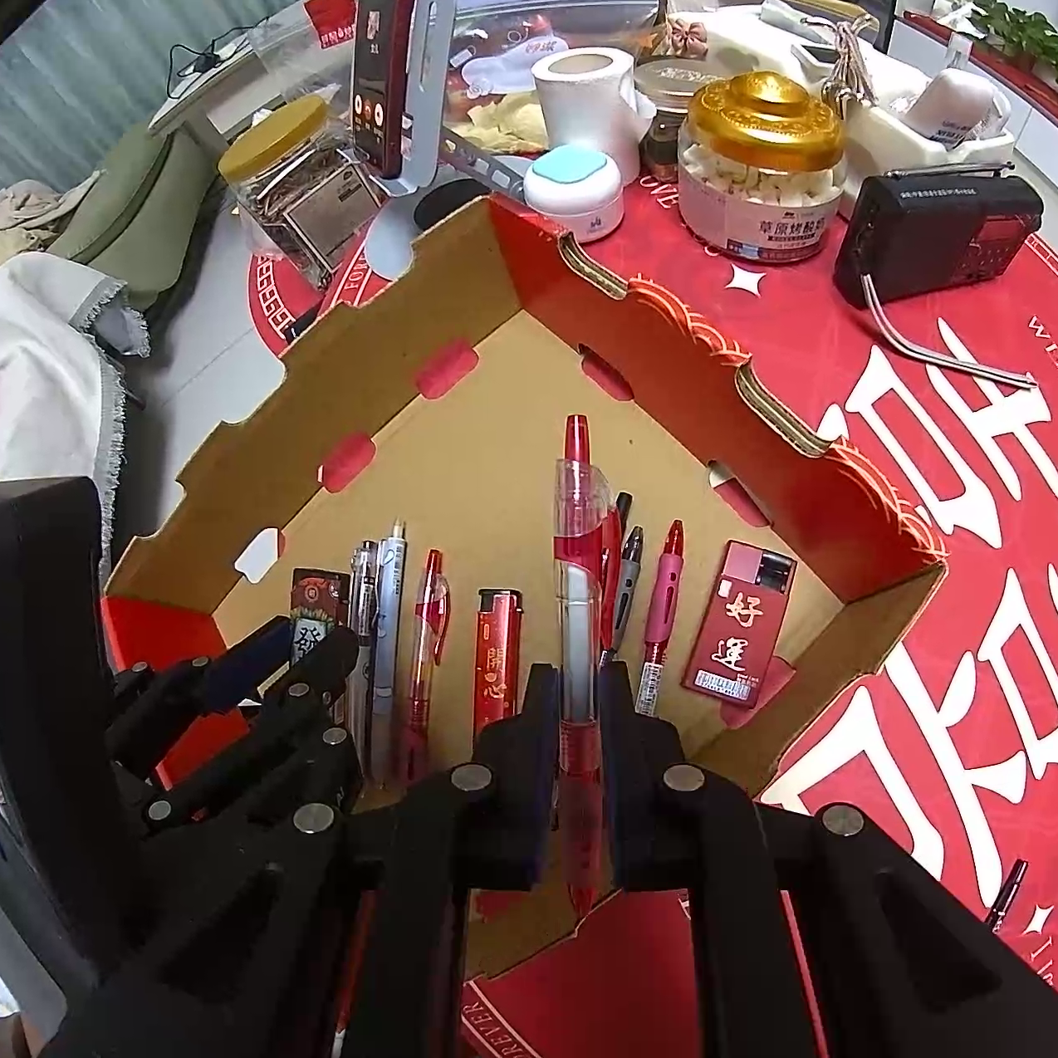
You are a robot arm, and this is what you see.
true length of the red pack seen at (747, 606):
7 centimetres
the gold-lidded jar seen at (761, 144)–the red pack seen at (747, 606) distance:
23 centimetres
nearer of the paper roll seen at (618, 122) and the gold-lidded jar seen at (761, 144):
The gold-lidded jar
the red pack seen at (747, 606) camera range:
21 centimetres
